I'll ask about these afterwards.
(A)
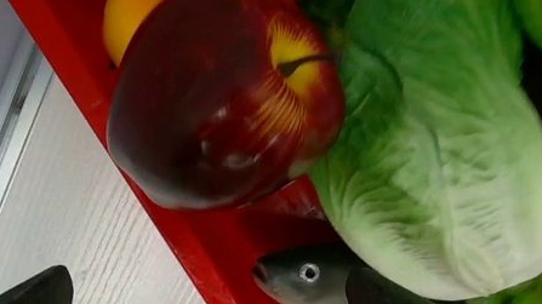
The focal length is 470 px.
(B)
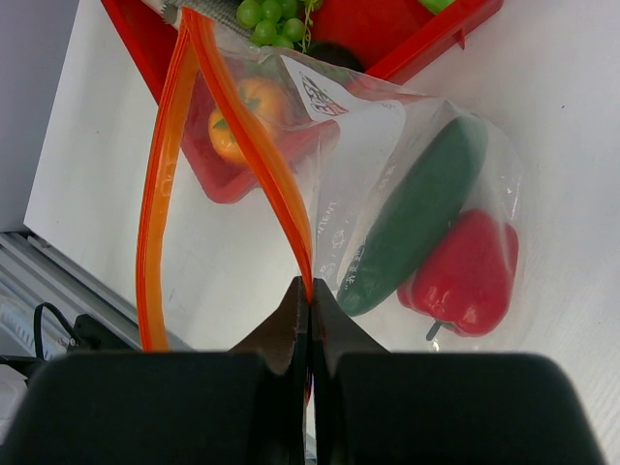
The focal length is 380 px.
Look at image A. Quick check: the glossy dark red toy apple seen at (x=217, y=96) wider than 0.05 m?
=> Yes.
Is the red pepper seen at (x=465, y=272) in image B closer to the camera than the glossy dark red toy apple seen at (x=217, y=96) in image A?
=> No.
